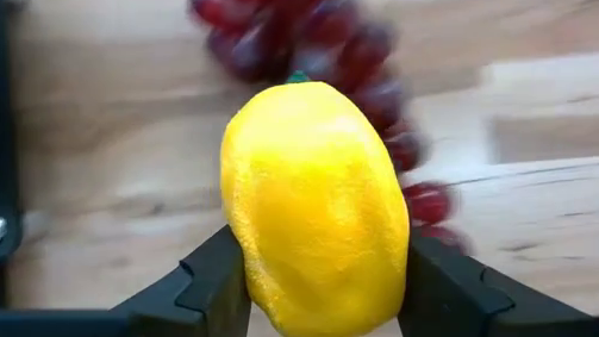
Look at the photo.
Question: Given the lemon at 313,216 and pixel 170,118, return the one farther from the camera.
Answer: pixel 170,118

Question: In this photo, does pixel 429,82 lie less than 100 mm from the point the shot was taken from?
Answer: no

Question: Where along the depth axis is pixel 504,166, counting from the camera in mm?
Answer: 166 mm

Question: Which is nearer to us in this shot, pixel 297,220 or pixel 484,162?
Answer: pixel 297,220

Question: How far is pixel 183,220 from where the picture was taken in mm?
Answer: 171 mm

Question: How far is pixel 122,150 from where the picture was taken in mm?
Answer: 172 mm

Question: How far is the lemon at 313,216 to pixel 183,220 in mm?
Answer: 107 mm

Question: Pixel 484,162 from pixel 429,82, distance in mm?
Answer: 42 mm

